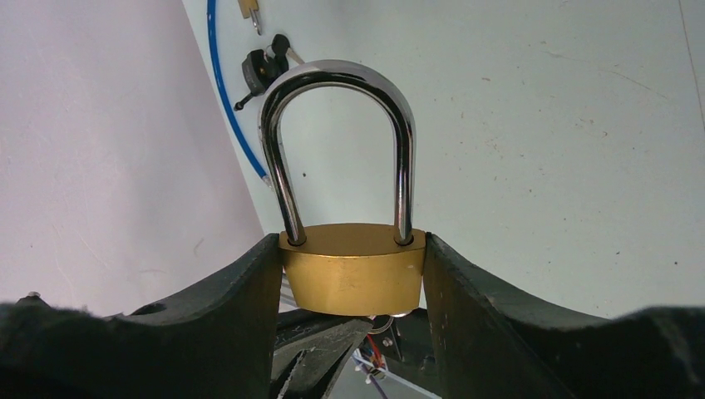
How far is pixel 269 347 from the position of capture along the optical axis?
0.112m

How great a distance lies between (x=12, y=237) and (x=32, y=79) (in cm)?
25.4

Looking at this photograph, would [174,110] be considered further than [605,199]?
Yes

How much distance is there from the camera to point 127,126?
2.146ft

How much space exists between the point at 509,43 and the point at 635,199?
0.141 meters

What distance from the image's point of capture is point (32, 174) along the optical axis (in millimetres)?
569

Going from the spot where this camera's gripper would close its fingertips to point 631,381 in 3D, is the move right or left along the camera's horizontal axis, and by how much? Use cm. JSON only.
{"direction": "right", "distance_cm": 3.2}

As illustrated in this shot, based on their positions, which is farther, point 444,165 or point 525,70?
point 444,165

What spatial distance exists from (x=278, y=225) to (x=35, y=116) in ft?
1.406

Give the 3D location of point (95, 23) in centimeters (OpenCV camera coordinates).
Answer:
(-46.1, -31.4, 62.6)

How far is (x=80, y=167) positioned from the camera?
608 millimetres

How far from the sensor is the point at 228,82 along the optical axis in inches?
24.75

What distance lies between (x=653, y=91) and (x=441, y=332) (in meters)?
0.214

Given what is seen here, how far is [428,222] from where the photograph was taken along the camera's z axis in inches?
15.34

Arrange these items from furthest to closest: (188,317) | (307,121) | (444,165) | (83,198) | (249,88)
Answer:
1. (83,198)
2. (249,88)
3. (307,121)
4. (444,165)
5. (188,317)

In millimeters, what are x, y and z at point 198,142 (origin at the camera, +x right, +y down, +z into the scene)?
(-322, -120, 731)

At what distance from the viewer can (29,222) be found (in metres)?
0.566

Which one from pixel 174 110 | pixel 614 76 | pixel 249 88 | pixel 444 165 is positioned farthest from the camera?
pixel 174 110

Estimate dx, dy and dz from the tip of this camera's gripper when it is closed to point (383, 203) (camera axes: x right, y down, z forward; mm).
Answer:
(35, -14, 284)

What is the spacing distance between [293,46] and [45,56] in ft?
1.475

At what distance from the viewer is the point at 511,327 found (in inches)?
2.47

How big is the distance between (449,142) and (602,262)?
0.157 metres

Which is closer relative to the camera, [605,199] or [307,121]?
[605,199]

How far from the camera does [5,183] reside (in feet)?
1.802

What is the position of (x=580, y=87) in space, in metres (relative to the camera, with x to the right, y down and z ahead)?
(0.154, -0.077, 0.241)

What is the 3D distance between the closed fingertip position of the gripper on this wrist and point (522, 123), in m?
0.200

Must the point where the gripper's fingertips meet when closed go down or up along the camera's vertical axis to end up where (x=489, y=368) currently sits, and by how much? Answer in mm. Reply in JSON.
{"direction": "down", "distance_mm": 17}
